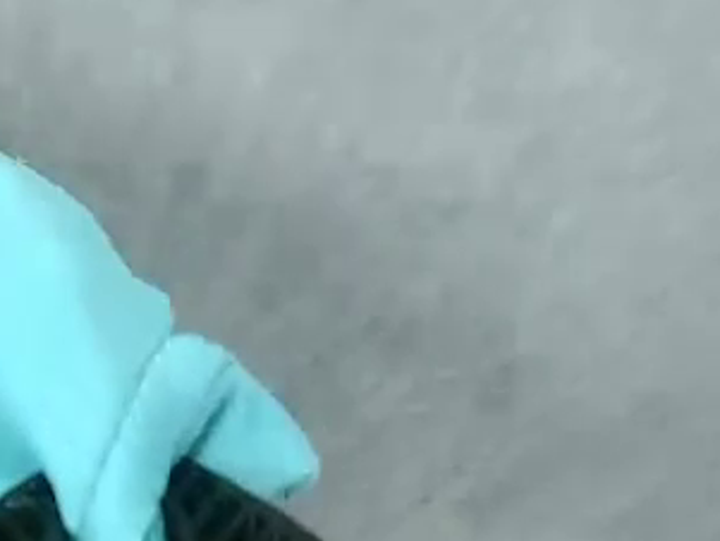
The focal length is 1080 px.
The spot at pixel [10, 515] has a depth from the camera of 112 mm.
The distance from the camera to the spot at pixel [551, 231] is 268 mm.
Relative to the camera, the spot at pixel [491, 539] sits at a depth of 268 mm.
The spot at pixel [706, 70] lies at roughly 275 mm from the camera.
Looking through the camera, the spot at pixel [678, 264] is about 275 mm away.
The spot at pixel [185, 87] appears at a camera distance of 249 mm.
